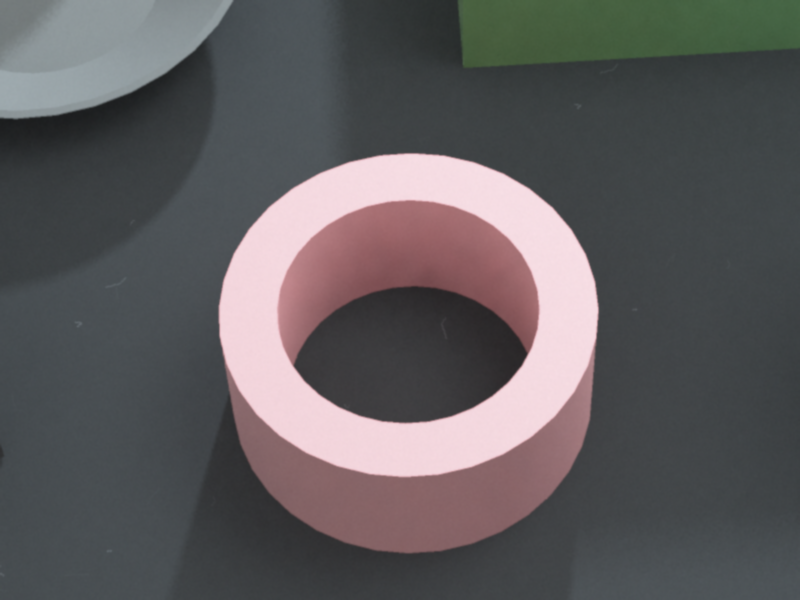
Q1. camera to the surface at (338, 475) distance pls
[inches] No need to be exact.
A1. 27 inches

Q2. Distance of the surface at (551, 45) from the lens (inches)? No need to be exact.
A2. 32 inches

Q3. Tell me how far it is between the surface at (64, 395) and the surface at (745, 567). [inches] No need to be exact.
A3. 8 inches

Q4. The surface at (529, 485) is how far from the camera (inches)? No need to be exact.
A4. 28 inches

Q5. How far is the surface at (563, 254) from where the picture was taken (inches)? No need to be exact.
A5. 28 inches

